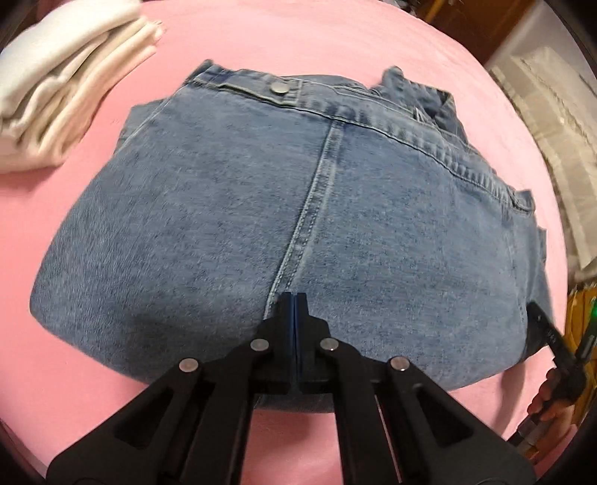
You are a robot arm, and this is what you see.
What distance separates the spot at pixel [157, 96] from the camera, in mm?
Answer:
177 mm.
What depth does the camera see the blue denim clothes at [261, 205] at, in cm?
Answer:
14.0 cm.
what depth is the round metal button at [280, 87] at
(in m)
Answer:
0.176 m.
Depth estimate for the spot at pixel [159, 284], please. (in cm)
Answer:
11.3 cm.
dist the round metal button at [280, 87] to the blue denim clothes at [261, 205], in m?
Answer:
0.125 m.
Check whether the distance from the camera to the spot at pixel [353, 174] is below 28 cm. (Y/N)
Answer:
Y.
